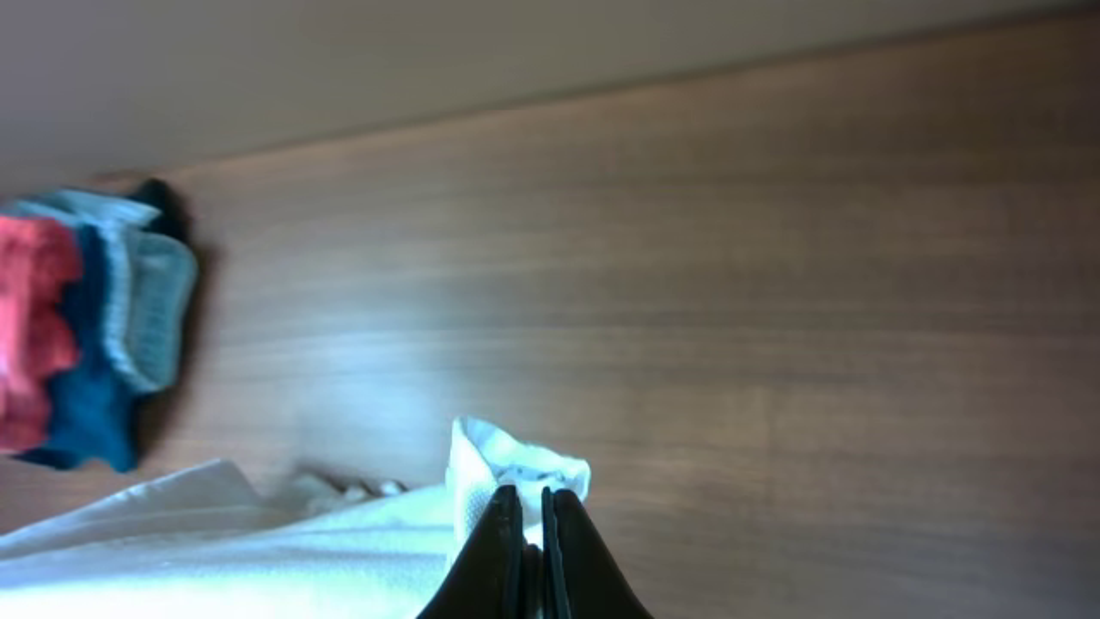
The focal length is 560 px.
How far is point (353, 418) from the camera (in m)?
0.549
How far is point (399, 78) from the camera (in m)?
0.534
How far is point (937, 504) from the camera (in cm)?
38.5
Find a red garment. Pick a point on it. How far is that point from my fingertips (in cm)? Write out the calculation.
Where the fingertips would meet: pixel (543, 513), depth ~ 9.5 cm
Red garment: pixel (40, 251), depth ~ 54.6 cm
Forward = object depth - fingertip depth = 54.6 - 9.5 = 45.1 cm
Right of the fingertips ~ -49.9 cm
Down from the fingertips ~ -9.1 cm
Straight-line distance = sqrt(forward**2 + right**2 + down**2) = sqrt(45.1**2 + (-49.9)**2 + (-9.1)**2) = 67.9 cm
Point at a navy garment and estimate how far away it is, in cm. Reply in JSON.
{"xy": [93, 396], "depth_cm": 56.9}
